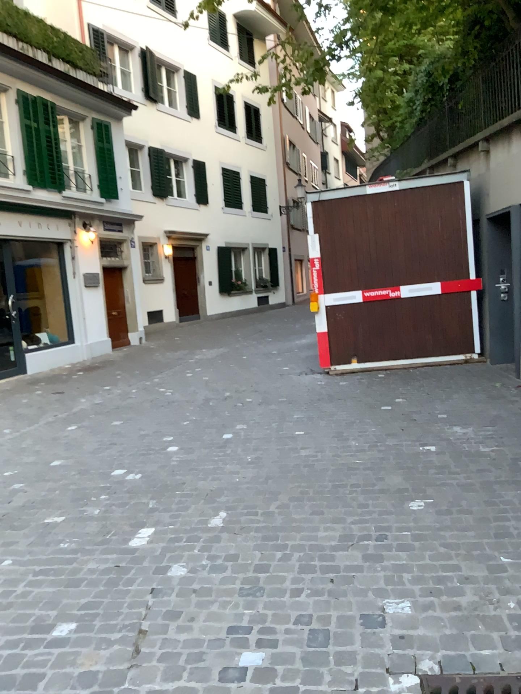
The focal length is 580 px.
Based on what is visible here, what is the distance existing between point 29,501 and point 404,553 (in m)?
2.60

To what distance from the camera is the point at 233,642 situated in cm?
219

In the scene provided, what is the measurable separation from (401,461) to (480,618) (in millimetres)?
1882

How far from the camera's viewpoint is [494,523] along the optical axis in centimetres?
297

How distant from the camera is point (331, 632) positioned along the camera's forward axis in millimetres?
2211

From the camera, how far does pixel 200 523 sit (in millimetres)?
3326

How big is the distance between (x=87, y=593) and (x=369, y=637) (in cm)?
129

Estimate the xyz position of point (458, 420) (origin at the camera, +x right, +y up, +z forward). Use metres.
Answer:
(1.69, -0.69, 4.90)

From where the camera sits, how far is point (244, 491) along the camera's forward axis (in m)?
3.81

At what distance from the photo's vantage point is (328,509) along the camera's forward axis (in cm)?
335

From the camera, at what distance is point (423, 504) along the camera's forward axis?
3289mm

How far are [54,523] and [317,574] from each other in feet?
5.88

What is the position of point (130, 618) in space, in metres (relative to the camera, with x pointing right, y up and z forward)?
(-0.54, -1.16, 2.41)

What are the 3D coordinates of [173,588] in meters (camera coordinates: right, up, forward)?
(-0.39, -1.13, 2.62)

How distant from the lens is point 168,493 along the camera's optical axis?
12.8 ft

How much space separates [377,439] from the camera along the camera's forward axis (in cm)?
468
